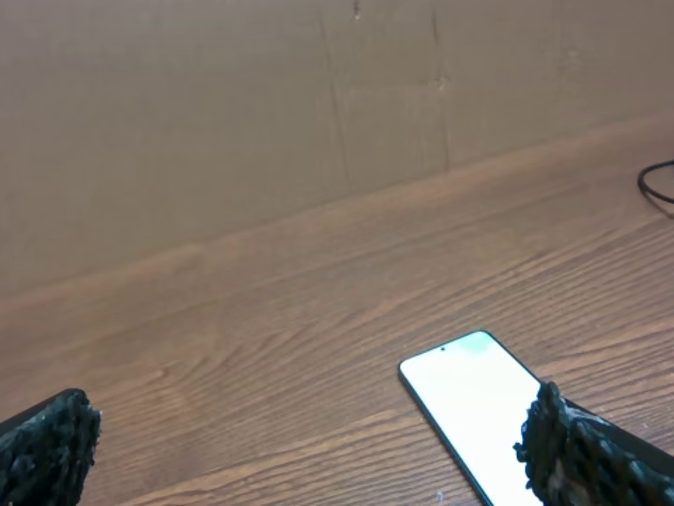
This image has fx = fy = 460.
[request] Say whether the brown cardboard wall @ (218, 127) is located less than 800 millimetres from the camera that shot this.
(A) No
(B) Yes
[reply] (B)
[request] Find the depth of point (589, 24).
(A) 977 millimetres
(B) 632 millimetres
(C) 1511 millimetres
(D) 408 millimetres
[reply] (B)
[request] Estimate depth: point (371, 405).
(A) 84 millimetres
(B) 317 millimetres
(C) 163 millimetres
(D) 43 millimetres
[reply] (B)
[request] What's the distance to point (350, 193) from the camera position?
(A) 428 millimetres
(B) 643 millimetres
(C) 968 millimetres
[reply] (B)
[request] How far is point (350, 193) from the brown cardboard wall @ (218, 127)?
(A) 624 millimetres
(B) 352 millimetres
(C) 199 millimetres
[reply] (C)
